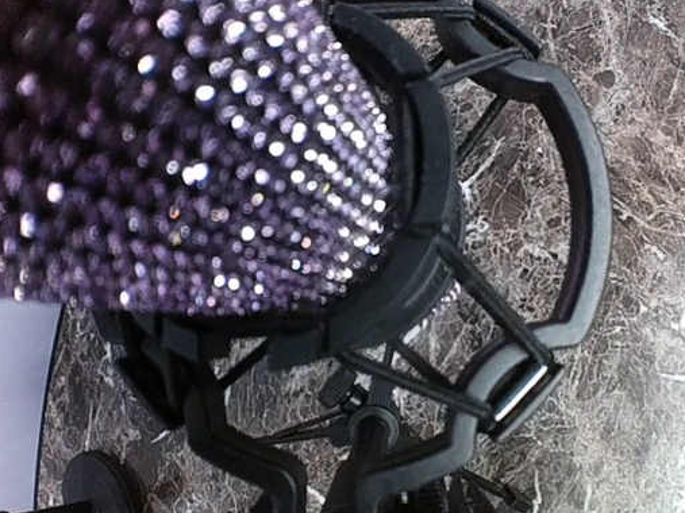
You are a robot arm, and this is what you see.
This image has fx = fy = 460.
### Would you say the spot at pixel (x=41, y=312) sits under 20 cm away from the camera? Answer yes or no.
No.

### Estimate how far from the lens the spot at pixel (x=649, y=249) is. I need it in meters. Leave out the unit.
0.25

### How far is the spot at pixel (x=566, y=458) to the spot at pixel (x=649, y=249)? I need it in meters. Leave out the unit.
0.14

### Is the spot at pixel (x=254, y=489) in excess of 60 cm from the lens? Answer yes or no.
No.

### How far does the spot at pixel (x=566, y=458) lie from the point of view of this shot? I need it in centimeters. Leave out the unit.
24

